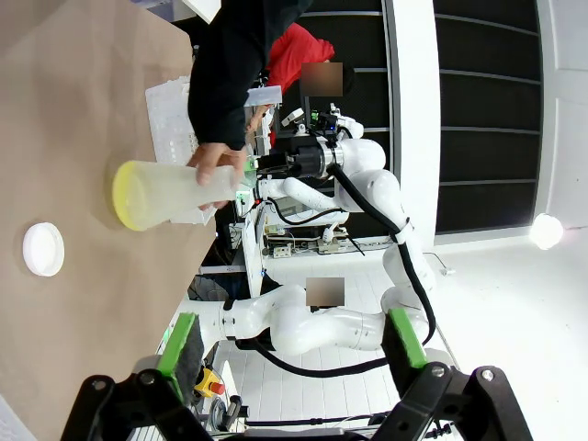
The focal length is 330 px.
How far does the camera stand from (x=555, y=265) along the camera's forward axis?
4037 millimetres

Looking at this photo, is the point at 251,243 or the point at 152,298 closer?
the point at 152,298

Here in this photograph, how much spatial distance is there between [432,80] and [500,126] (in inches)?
54.65

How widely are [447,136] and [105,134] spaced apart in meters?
4.737

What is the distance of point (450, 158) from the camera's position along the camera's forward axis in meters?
4.423

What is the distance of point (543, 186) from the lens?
4.508m

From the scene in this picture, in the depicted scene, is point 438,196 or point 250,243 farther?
point 438,196

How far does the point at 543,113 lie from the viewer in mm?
4085

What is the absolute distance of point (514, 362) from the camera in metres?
2.702

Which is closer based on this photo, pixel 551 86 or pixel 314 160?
pixel 314 160

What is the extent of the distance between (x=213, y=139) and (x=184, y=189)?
77 millimetres

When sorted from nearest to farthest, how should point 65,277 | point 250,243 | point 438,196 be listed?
point 65,277, point 250,243, point 438,196

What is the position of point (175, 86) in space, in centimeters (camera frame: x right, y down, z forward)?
(-20.7, -24.5, 52.4)

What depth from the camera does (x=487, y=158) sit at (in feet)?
14.493

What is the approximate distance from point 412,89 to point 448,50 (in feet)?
2.720

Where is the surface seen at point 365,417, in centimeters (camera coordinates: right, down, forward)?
(34.3, 90.5, 137.3)

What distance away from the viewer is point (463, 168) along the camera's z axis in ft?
14.732

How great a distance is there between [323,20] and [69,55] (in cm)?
433.6

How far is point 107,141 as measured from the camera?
40.7 centimetres

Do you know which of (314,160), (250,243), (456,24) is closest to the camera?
(314,160)

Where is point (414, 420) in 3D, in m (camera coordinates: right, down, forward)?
(0.035, 0.055, 0.079)

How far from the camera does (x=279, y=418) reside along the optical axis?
2.538m

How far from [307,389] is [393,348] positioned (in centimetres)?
306.4
